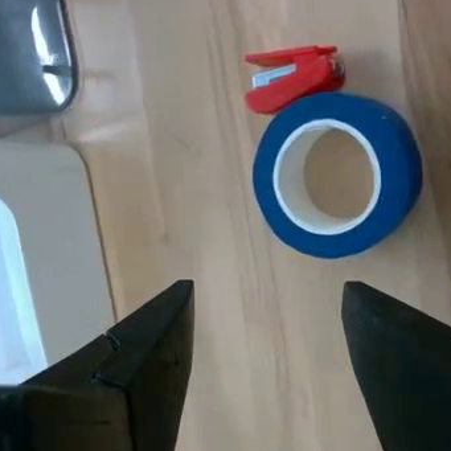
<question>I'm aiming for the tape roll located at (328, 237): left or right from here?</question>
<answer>right</answer>
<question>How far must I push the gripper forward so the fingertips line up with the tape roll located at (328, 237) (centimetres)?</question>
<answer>5.6</answer>
